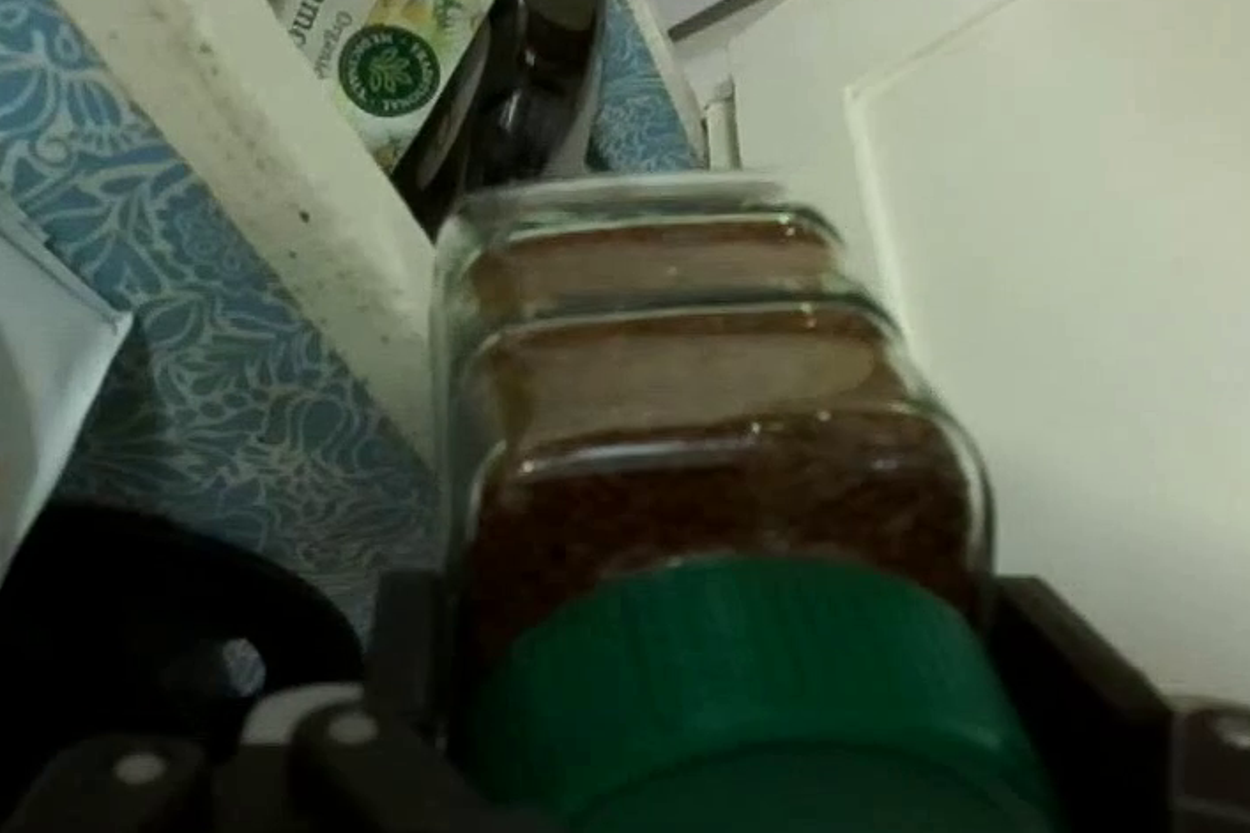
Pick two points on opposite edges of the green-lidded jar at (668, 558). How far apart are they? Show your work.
Actual size ≈ 6.2 cm
Edges: (451, 573), (990, 538)
Apparent size = sqrt((990 - 451)^2 + (573 - 538)^2) = 540 px
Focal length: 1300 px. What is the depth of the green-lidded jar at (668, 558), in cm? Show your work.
Distance = focal length * actual size / apparent size = 1300 * 6.2 / 540 = 14.9 cm
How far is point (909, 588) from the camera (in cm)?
14.2
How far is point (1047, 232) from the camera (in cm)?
37.1
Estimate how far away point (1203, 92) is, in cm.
35.8
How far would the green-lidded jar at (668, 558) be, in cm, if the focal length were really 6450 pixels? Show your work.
Distance = focal length * actual size / apparent size = 6450 * 6.2 / 540 = 74.1 cm
